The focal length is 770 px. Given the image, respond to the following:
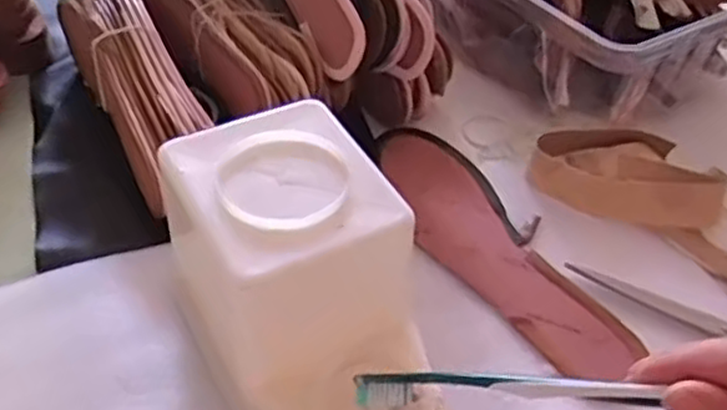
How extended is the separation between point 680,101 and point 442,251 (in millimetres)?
259

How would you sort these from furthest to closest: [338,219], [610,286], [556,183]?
[556,183] → [610,286] → [338,219]

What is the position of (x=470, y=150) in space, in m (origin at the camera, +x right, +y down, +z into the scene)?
(0.082, -0.042, 0.588)

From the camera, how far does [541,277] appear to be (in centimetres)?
48.3

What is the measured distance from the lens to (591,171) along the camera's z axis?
1.802ft

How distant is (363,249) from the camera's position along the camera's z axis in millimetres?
369

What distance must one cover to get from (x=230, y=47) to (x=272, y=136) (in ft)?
0.55

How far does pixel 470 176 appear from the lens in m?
0.55

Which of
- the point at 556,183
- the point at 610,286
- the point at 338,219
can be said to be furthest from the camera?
the point at 556,183

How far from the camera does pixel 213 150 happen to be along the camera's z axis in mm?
396

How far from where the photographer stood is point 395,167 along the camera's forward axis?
55.8 centimetres

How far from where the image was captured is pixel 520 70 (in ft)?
2.09

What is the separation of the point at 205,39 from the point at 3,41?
0.17 metres

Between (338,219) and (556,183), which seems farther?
(556,183)

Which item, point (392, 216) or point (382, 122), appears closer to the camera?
point (392, 216)

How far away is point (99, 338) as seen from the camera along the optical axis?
0.44 meters

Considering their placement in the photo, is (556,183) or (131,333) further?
(556,183)

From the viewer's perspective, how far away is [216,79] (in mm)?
572

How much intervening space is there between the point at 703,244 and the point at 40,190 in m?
0.46

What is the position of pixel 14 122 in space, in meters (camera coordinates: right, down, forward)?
(-0.271, -0.064, 0.591)

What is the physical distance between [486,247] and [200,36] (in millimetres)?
262

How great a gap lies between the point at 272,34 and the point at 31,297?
243 millimetres

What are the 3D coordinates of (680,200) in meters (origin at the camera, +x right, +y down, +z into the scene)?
(0.216, -0.003, 0.528)
